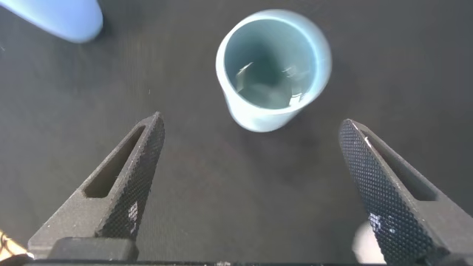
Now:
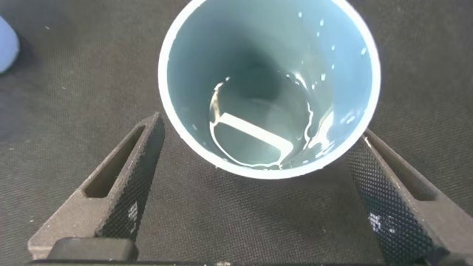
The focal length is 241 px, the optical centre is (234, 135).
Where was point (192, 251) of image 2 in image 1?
[205, 177]
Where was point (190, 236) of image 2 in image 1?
[205, 168]
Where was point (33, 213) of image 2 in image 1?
[104, 137]
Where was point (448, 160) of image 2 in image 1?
[385, 143]
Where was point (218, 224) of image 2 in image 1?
[225, 163]
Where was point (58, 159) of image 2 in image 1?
[123, 104]
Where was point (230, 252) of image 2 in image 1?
[230, 181]
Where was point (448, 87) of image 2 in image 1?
[395, 94]
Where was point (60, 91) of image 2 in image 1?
[129, 59]
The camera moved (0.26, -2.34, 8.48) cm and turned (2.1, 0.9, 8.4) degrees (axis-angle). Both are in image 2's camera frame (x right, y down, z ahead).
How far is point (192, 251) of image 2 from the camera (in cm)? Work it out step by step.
Match in image 1: (205, 177)
Lens distortion: small
Without the rotation = (205, 177) rotated by (-2.1, -0.9, -8.4) degrees = (208, 190)
Parallax in y = 190 - 251 = -61 px
Pixels from centre = 190 - 135 = 55 px
Depth = (focal length × move down - pixels from centre × move ahead) / parallax = (241 × (-2.34) - 55 × 8.48) / (-61) = (-563.94 - 466.4) / (-61) = -1030.34 / (-61) = 16.9 cm
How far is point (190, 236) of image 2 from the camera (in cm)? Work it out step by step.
Match in image 1: (205, 168)
Lens distortion: small
Without the rotation = (205, 168) rotated by (-2.1, -0.9, -8.4) degrees = (207, 181)
Parallax in y = 181 - 236 = -55 px
Pixels from centre = 181 - 135 = 46 px
Depth = (focal length × move down - pixels from centre × move ahead) / parallax = (241 × (-2.34) - 46 × 8.48) / (-55) = (-563.94 - 390.08) / (-55) = -954.02 / (-55) = 17.3 cm
